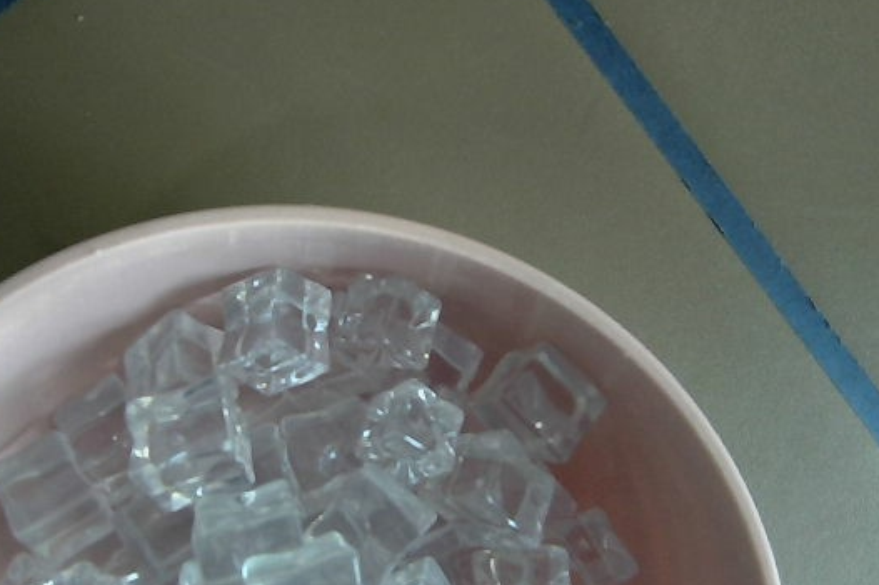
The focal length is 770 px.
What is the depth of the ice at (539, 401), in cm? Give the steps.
Real span: about 2.6 cm
Endpoints: (494, 369), (582, 432)
Span in pixels = sqrt((582 - 494)^2 + (432 - 369)^2) = 108 px
Depth = focal length * real span / span in pixels = 770 * 2.6 / 108 = 18.5 cm
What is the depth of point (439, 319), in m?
0.200
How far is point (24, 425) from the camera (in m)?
0.197
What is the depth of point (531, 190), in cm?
24.3
